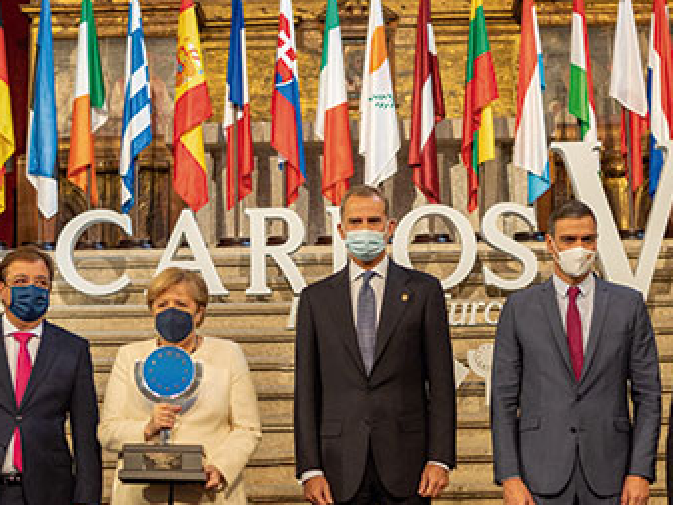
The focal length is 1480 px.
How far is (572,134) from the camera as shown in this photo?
37.5ft

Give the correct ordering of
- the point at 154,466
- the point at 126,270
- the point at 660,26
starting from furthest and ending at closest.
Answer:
the point at 660,26 → the point at 126,270 → the point at 154,466

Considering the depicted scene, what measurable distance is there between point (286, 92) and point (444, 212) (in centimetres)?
189

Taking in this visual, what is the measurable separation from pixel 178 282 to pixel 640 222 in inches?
308

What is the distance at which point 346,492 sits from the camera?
4.28 m

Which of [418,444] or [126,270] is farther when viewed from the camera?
[126,270]

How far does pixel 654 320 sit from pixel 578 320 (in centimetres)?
319

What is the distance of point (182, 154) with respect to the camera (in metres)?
9.16

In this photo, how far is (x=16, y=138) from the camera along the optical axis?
531 inches

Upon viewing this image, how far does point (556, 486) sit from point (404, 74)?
8050 millimetres

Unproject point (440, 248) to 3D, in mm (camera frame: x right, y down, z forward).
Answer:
(579, -21, 8259)

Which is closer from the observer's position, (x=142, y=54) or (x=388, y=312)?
(x=388, y=312)

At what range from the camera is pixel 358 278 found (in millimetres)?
4478

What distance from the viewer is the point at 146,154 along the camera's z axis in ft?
38.6

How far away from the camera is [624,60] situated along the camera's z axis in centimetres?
972

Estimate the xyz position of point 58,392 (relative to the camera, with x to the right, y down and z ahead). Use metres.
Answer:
(-0.82, 0.41, 4.37)

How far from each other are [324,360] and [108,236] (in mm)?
7198

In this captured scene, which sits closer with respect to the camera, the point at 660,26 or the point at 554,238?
the point at 554,238

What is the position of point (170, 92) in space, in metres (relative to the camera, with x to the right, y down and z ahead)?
(-1.35, -1.29, 12.10)

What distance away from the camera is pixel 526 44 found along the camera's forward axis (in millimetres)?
9406

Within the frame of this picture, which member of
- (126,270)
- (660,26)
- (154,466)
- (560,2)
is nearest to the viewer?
(154,466)

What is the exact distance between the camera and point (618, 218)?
37.3ft

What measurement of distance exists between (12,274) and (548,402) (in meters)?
1.62
